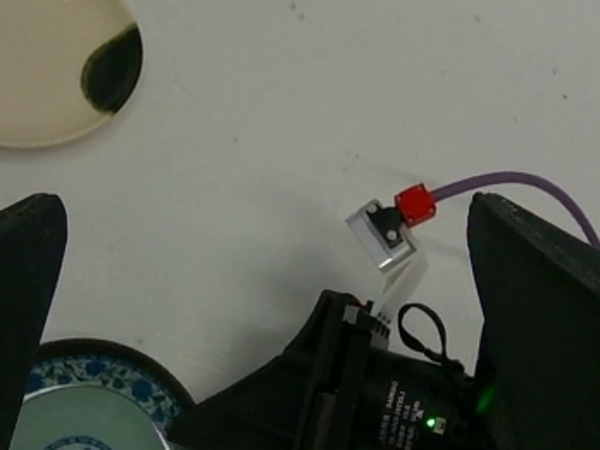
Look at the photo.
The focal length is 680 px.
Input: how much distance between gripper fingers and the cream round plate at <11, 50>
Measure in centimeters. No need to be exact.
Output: 35
